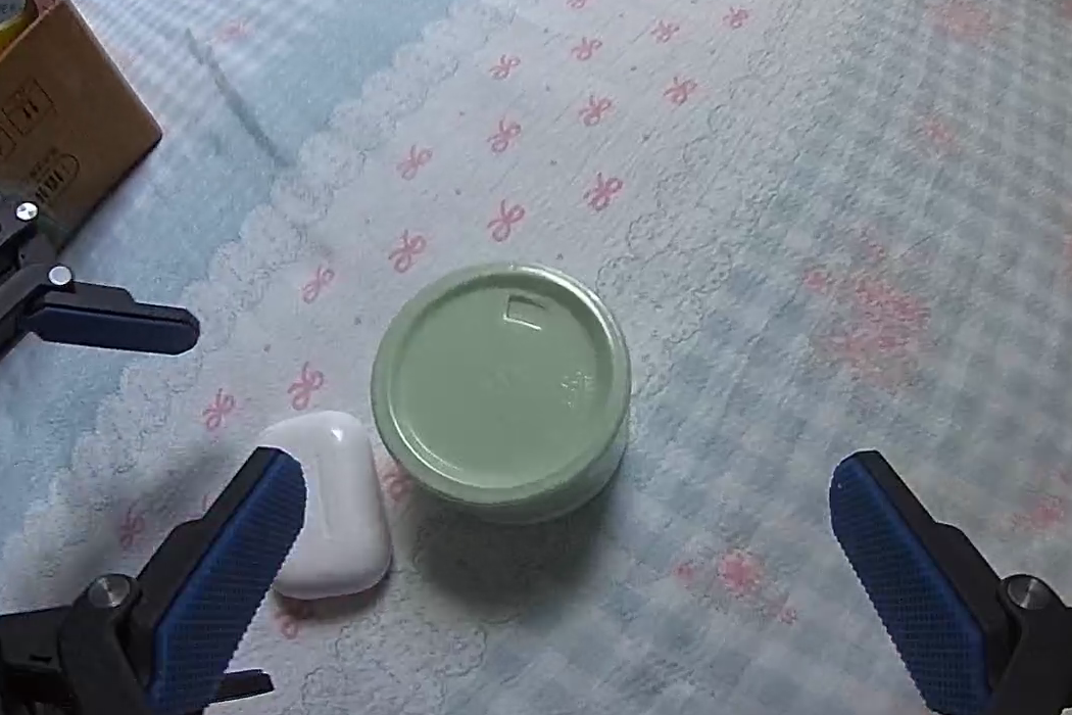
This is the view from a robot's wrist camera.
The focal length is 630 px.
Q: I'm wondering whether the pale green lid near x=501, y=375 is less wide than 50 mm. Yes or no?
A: No
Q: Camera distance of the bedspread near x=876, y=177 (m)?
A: ~0.223 m
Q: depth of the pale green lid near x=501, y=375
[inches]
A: ~6.3 in
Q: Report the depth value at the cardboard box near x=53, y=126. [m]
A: ~0.213 m
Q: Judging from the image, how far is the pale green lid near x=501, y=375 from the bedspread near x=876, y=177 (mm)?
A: ~166 mm
